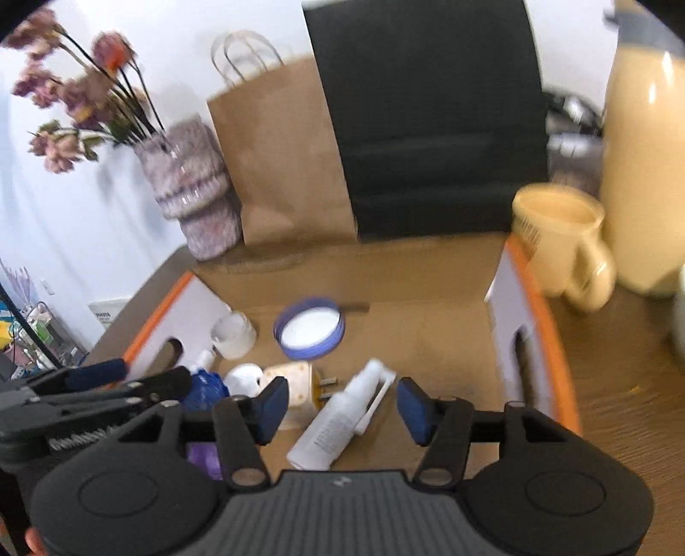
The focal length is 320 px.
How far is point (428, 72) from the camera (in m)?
0.264
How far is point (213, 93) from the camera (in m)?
0.410
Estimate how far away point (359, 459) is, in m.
0.201
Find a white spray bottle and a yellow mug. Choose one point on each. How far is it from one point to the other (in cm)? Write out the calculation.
White spray bottle: pixel (338, 421), depth ≈ 20.0 cm
Yellow mug: pixel (561, 244), depth ≈ 22.9 cm
Difference across the image ≈ 23.4 cm
Depth difference = 22.9 − 20.0 = 2.9 cm
Straight-line distance = √(difference across the image² + depth difference²) = √(23.4² + 2.9²) = 23.6 cm
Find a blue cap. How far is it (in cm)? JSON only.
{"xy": [206, 391], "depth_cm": 23.1}
